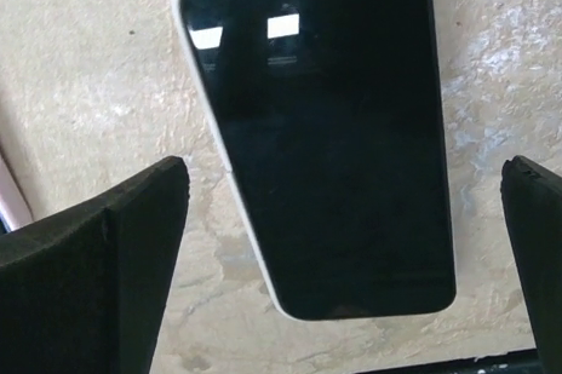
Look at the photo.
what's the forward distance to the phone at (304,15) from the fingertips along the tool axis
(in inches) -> I'd say 1.3in.
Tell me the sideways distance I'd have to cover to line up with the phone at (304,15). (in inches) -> 0.5in to the left, roughly.
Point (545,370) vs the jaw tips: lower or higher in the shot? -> Point (545,370) is lower in the shot.
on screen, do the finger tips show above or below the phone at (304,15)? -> The finger tips appear below the phone at (304,15) in the image.
